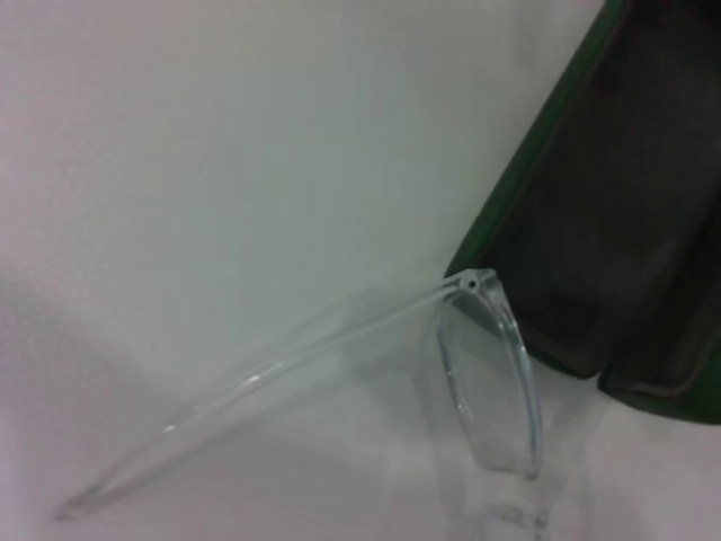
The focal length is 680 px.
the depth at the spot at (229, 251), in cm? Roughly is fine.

Approximately 22 cm.

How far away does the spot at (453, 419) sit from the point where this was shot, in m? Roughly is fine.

It's about 0.25 m away.

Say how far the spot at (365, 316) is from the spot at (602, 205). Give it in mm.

My estimate is 97 mm.

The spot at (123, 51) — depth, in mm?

About 210 mm.

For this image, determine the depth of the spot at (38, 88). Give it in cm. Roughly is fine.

The spot at (38, 88) sits about 20 cm away.

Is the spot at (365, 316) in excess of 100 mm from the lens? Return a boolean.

True

